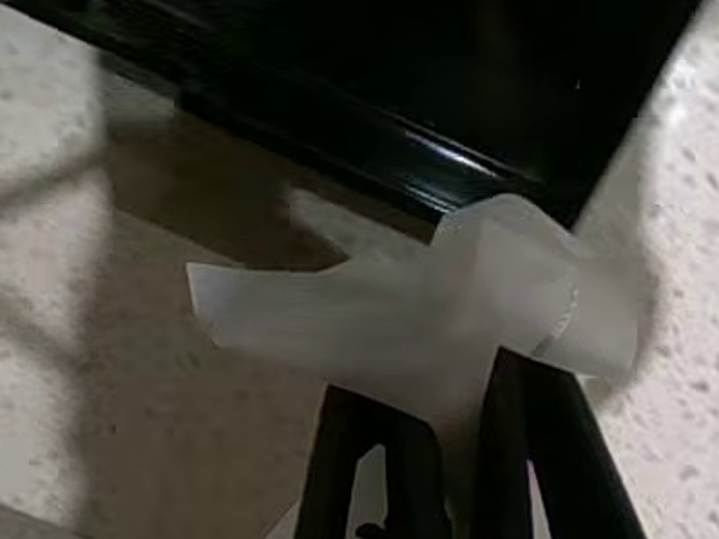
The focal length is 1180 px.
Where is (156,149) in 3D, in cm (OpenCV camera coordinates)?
(-4.6, -2.6, 27.1)

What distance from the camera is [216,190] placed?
0.273 meters

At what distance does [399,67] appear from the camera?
25.3cm

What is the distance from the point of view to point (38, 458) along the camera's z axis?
0.296 metres

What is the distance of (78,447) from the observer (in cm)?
29.4

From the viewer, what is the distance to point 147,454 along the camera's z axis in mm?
293

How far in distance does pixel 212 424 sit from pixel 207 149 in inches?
2.67

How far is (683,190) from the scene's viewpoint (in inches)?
10.67

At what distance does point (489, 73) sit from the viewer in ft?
0.824

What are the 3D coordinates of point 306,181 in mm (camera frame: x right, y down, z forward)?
(-12, -19, 271)

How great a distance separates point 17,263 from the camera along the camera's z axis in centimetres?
28.1
